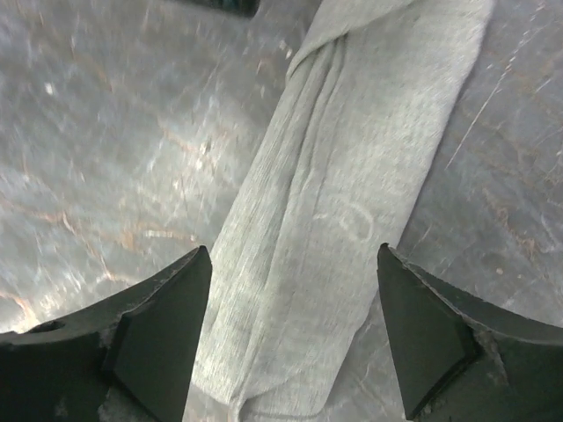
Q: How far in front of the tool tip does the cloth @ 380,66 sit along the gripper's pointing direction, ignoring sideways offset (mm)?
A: The cloth @ 380,66 is 119 mm ahead.
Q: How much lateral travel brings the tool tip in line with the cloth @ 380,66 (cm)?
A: Probably 4.9 cm right.
